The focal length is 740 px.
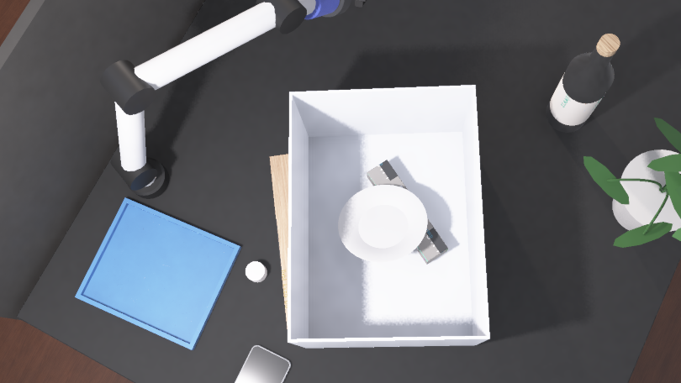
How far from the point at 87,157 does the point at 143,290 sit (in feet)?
0.889

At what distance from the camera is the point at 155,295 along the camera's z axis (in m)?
1.358

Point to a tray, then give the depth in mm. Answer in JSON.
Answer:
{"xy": [159, 273], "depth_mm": 1368}

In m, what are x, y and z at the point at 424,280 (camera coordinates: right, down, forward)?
(0.151, 0.161, 1.324)

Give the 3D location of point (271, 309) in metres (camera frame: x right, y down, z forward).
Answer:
(-0.124, 0.214, 1.337)

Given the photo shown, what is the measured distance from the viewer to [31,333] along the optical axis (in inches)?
80.70

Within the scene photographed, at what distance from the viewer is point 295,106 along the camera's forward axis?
123.8 cm

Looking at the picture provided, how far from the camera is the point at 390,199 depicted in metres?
1.322

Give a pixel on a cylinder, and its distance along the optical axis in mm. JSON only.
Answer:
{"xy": [256, 271], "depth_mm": 1332}

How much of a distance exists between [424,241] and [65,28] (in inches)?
27.04

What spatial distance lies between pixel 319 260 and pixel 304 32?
46.0cm

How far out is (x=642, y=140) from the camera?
4.453ft

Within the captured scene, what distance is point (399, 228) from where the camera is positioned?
129.3 cm

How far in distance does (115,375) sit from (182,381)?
0.774 metres

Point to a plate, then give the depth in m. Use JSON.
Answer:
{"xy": [382, 223], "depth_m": 1.303}

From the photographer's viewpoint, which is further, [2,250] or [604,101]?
[604,101]

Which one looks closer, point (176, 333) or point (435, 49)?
point (176, 333)

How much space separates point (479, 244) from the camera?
1.142 m

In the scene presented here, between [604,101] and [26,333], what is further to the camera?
[26,333]

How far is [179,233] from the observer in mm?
1383

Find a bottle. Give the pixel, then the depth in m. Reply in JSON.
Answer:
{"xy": [583, 86], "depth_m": 1.184}
